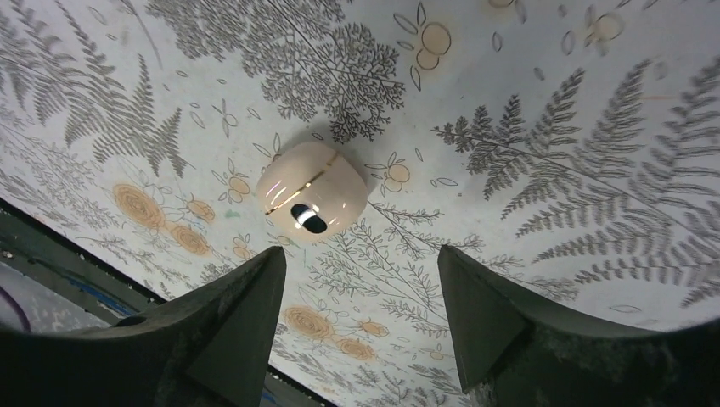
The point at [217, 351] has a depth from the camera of 82 mm.
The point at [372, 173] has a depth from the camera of 173 mm.
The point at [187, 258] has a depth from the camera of 276 mm.
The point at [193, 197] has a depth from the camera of 228 mm.
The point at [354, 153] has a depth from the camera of 169 mm.
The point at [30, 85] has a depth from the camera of 209 mm.
